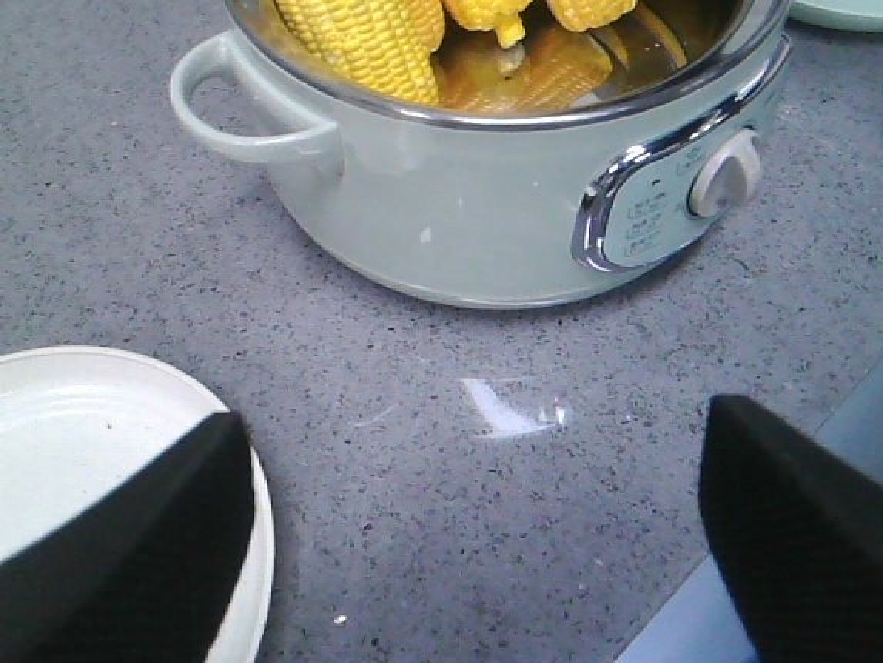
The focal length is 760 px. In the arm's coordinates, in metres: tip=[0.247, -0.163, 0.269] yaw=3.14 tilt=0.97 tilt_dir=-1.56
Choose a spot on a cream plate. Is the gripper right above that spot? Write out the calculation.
Cream plate: pixel (87, 410)
Spot straight below the gripper: (467, 643)
Offset right in the picture ≈ -0.163 m
Offset up in the picture ≈ 0.089 m
Picture right, in the arm's axes = (cos(yaw), sin(yaw)) = (cos(3.14), sin(3.14)) = (-1.000, 0.002)
Picture up, in the arm's axes = (-sin(yaw), cos(yaw)) = (-0.002, -1.000)
Move = offset right * picture right + offset up * picture up = -0.163 * (-1.000, 0.002) + 0.089 * (-0.002, -1.000) = (0.163, -0.089) m
New position = tip + move = (0.247, -0.163) + (0.163, -0.089) = (0.410, -0.252) m
Distance to move = sqrt(0.163^2 + (-0.089)^2) = 0.186 m
Lined up (within 0.02 m)? 0.186 >= 0.02, so no
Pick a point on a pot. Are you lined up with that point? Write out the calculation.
Pot: pixel (456, 208)
Spot straight below the gripper: (467, 643)
Offset right in the picture ≈ -0.005 m
Offset up in the picture ≈ 0.135 m
Picture right, in the arm's axes = (cos(yaw), sin(yaw)) = (cos(3.14), sin(3.14)) = (-1.000, 0.002)
Picture up, in the arm's axes = (-sin(yaw), cos(yaw)) = (-0.002, -1.000)
Move = offset right * picture right + offset up * picture up = -0.005 * (-1.000, 0.002) + 0.135 * (-0.002, -1.000) = (0.005, -0.135) m
New position = tip + move = (0.247, -0.163) + (0.005, -0.135) = (0.252, -0.298) m
Distance to move = sqrt(0.005^2 + (-0.135)^2) = 0.135 m
Lined up (within 0.02 m)? 0.135 >= 0.02, so no
